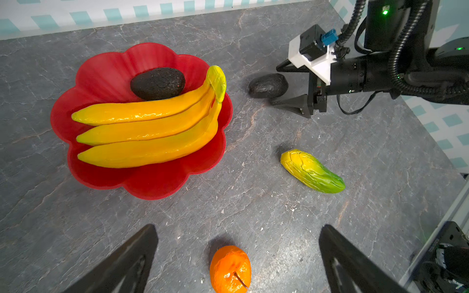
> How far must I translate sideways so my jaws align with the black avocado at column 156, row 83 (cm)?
Left 13.1 cm.
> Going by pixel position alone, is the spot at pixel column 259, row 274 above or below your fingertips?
Below.
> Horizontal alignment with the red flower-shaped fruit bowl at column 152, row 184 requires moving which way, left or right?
Left.
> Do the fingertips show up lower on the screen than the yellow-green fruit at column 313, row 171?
Yes.
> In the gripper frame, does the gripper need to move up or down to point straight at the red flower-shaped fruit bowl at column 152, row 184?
Down.
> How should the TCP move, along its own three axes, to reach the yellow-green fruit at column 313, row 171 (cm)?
Right 14.3 cm, down 9.3 cm, forward 18.3 cm.
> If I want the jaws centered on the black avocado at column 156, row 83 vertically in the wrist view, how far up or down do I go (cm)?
Up 4.6 cm.
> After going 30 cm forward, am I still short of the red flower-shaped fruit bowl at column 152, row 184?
No.
